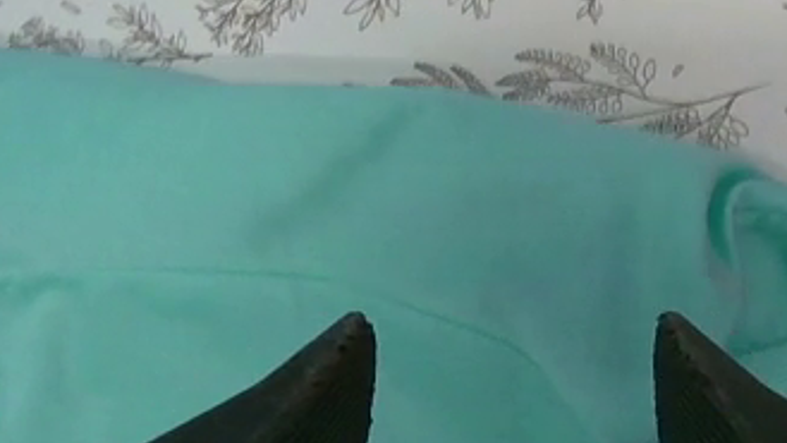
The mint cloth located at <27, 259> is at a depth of 25.0 centimeters.
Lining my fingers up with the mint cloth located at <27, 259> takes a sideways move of 13.1 centimeters left.
